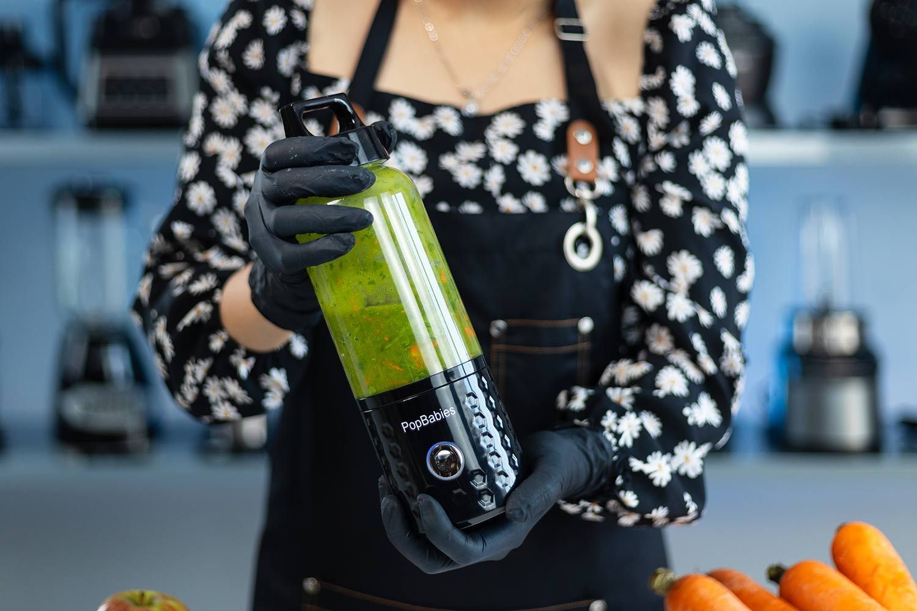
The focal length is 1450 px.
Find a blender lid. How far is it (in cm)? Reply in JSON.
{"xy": [344, 121], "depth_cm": 93.4}
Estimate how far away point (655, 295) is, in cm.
116.7
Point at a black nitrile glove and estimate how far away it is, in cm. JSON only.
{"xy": [524, 504], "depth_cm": 93.6}
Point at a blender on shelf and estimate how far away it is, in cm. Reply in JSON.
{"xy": [96, 326], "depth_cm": 190.6}
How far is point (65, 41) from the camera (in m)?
1.903
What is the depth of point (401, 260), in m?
0.916
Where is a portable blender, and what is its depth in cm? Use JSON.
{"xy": [409, 343], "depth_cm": 91.0}
